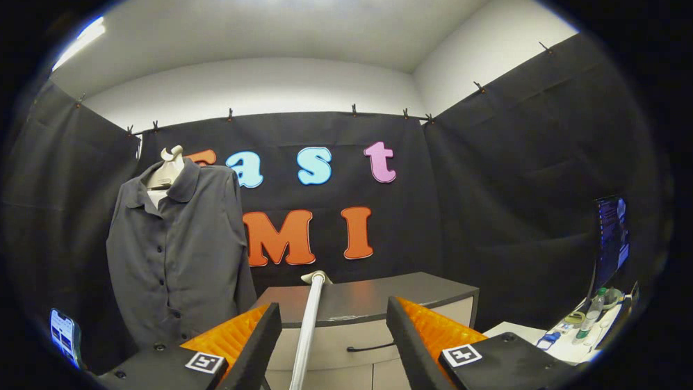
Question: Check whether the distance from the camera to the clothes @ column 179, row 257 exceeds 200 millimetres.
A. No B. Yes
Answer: B.

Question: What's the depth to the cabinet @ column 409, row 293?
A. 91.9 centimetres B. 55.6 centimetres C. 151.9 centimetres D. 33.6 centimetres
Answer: B.

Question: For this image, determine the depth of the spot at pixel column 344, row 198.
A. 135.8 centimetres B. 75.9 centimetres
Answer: A.

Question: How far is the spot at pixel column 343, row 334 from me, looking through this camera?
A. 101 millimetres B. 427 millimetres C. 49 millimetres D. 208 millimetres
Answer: B.

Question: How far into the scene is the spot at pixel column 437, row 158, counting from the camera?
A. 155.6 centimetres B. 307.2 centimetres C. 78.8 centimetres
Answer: A.

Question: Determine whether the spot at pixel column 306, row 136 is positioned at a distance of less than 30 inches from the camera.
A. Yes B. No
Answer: B.

